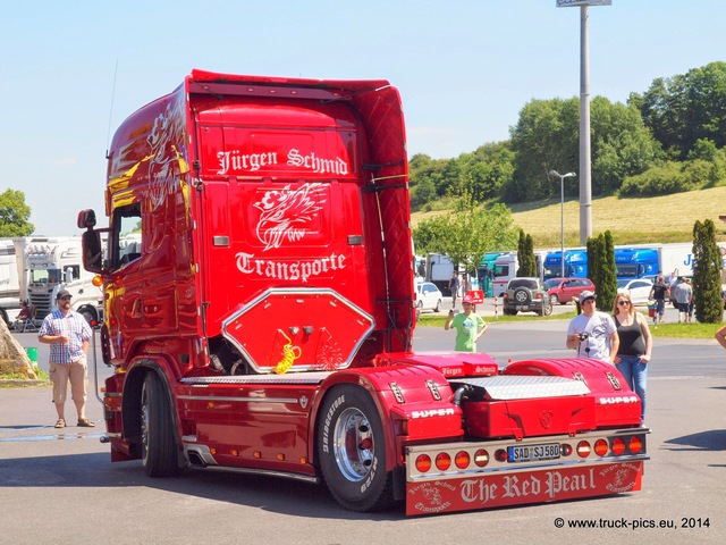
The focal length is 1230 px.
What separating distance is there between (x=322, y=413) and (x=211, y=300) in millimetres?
2117

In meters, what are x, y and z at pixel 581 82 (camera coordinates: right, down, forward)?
(10.48, -9.12, 59.06)

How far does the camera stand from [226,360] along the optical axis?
11.2 metres

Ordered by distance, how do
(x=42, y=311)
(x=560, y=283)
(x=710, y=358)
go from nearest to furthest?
(x=710, y=358), (x=42, y=311), (x=560, y=283)

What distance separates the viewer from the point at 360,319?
1163cm

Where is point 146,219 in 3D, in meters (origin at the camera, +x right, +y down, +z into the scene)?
(-2.10, -0.51, 11.96)

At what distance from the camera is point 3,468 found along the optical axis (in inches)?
490

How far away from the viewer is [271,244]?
36.9 feet

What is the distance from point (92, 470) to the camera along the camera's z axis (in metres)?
12.3

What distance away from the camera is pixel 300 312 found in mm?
11320

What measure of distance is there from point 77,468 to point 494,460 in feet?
17.4

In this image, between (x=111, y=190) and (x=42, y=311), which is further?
(x=42, y=311)

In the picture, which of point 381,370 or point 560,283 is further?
point 560,283

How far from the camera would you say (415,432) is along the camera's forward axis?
28.0 ft

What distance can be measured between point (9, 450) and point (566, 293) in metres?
54.7

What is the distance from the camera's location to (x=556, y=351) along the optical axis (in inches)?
1238

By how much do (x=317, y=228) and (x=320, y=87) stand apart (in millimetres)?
1381

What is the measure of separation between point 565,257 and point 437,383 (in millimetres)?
70415

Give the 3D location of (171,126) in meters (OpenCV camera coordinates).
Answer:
(-1.75, -1.33, 11.25)

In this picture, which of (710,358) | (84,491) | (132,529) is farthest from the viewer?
(710,358)

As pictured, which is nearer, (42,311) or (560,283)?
(42,311)

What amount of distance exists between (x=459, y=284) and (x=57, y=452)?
6050cm

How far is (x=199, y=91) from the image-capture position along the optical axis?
11.2 m
